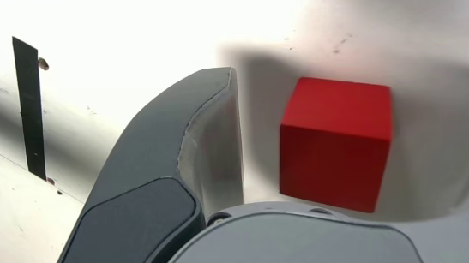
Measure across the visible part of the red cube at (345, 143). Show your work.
Physical size ≈ 3.7 cm
Edges: (280, 131), (387, 151)
Size in pixels = sqrt((387 - 280)^2 + (151 - 131)^2) = 109 px
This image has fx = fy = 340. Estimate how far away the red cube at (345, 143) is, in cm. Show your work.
Distance from the camera = focal length * physical size / size in pixels = 340 * 3.7 / 109 = 11.5 cm
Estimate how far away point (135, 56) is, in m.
0.19
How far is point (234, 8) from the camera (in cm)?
15.2
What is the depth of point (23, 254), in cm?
44.5
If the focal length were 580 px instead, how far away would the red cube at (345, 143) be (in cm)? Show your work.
Distance from the camera = focal length * physical size / size in pixels = 580 * 3.7 / 109 = 19.7 cm
